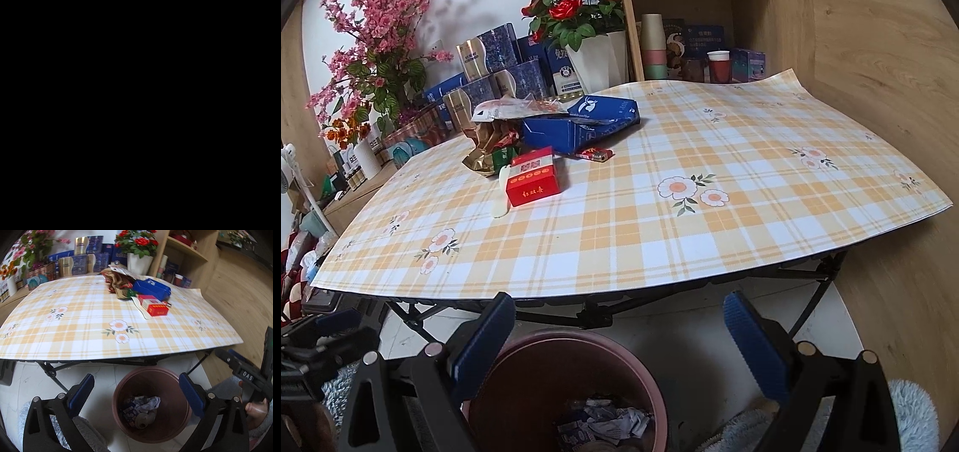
Q: How far off is the brown bin at (170,423) from the flattened blue carton at (151,288), in cm?
A: 50.6 cm
Q: please estimate depth for the brown bin at (170,423)
Use cm.
A: 30.5 cm
Q: Can you estimate how far the red box at (156,308) is from the checked table at (76,332), in cm?
A: 20.1 cm
Q: Compute the depth of the flattened blue carton at (151,288) in camera coordinates. Use cm.
A: 32.3 cm
